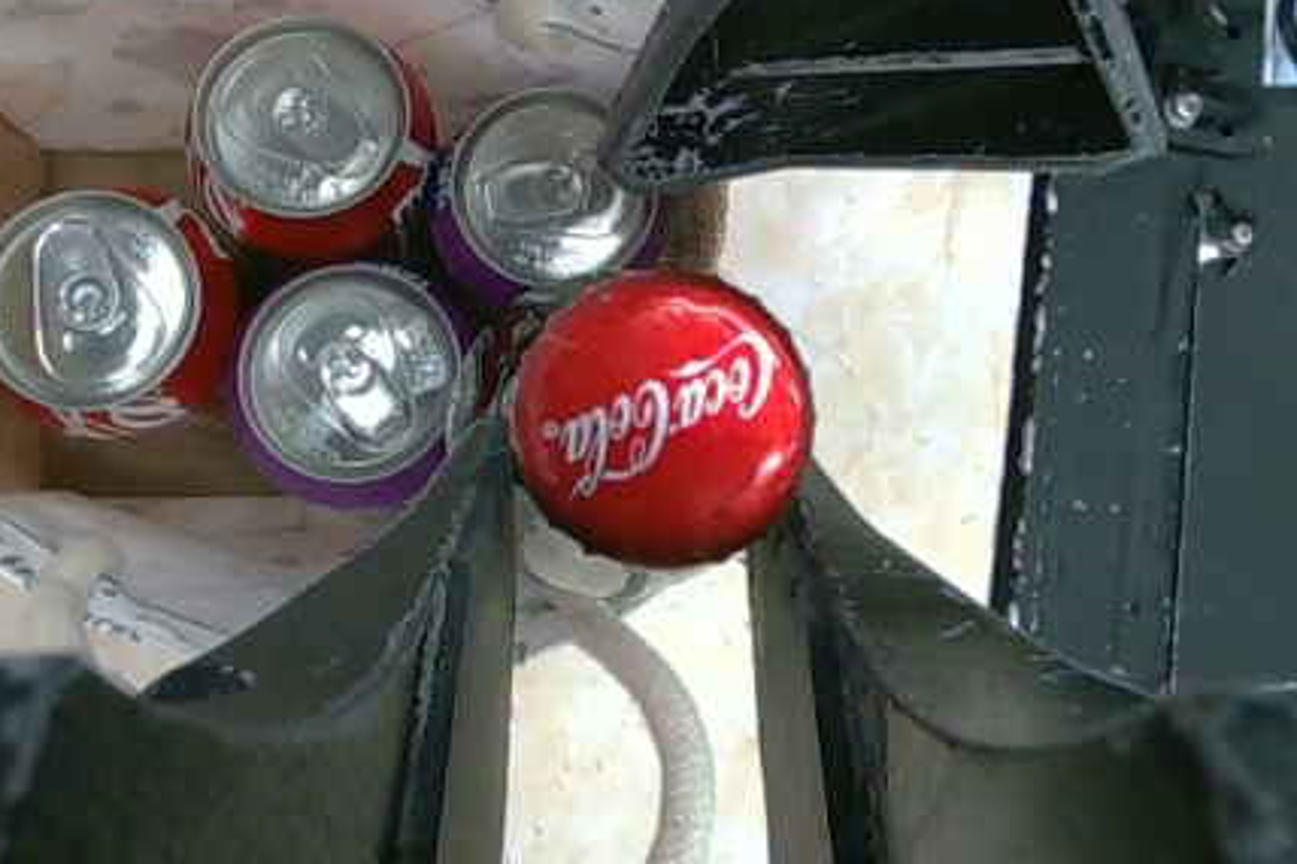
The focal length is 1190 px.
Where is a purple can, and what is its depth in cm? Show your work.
Location: (350, 368)
Endpoints: (317, 500), (376, 265)
Span in pixels = sqrt((376 - 317)^2 + (500 - 265)^2) = 242 px
Physical span: about 6.0 cm
Depth = focal length * physical span / span in pixels = 1190 * 6.0 / 242 = 29.5 cm
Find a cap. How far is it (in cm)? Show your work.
Location: (665, 413)
Endpoints: (513, 419), (813, 419)
Span in pixels = 813 - 513 = 300 px
Physical span: about 2.7 cm
Depth = focal length * physical span / span in pixels = 1190 * 2.7 / 300 = 10.7 cm
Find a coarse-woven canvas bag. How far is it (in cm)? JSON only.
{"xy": [4, 65], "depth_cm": 31.6}
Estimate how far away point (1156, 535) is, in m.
0.436
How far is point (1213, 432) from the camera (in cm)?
44.3
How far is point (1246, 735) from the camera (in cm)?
3.3
